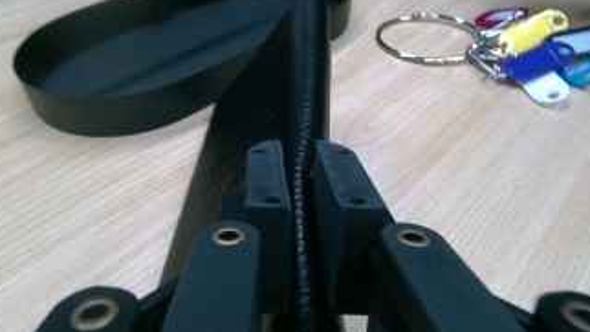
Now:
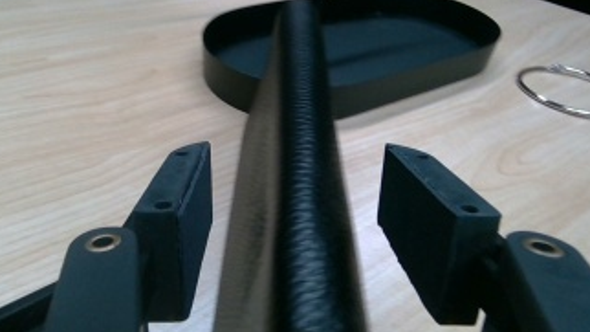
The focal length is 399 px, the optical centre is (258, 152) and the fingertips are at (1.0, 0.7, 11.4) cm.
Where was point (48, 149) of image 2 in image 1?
out of view
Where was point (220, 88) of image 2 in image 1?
[45, 113]
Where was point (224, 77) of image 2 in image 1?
[46, 103]
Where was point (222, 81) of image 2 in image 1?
[45, 106]
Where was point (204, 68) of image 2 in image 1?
[27, 94]
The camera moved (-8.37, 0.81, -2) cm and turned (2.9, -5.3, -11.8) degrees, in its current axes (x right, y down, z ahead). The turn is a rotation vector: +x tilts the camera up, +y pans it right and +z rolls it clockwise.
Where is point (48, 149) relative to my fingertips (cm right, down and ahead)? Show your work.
Same point in image 1: out of view, so can't triangulate
Estimated depth ~ 24.5 cm
Right of the camera = (x - centre x) * depth / focal length = (48 - 258) * 24.5 / 399 = -12.9 cm
Down from the camera = (y - centre y) * depth / focal length = (149 - 152) * 24.5 / 399 = -0.2 cm
Offset = (right, down, depth) - fingertips = (-12.9, -0.2, 24.5) - (1.0, 0.7, 11.4) = (-13.9, -0.9, 13.1) cm
Between the fingers? no
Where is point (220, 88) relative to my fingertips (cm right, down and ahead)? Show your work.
Same point in image 1: (45, 113)
Lens distortion: small
Without the rotation = (45, 113) rotated by (-2.9, 5.3, 11.8) degrees = (101, 97)
Shift in x = 101 - 220 = -119 px
Pixels from centre = 101 - 258 = -157 px
Depth = (focal length * move right - pixels from centre * move ahead) / shift = (399 * (-8.37) - (-157) * (-2)) / (-119) = (-3339.63 - 314) / (-119) = -3653.63 / (-119) = 30.7 cm
Right of the camera = (x - centre x) * depth / focal length = (220 - 258) * 30.7 / 399 = -2.9 cm
Down from the camera = (y - centre y) * depth / focal length = (88 - 152) * 30.7 / 399 = -4.9 cm
Offset = (right, down, depth) - fingertips = (-2.9, -4.9, 30.7) - (1.0, 0.7, 11.4) = (-3.9, -5.6, 19.3) cm
Between the fingers? no
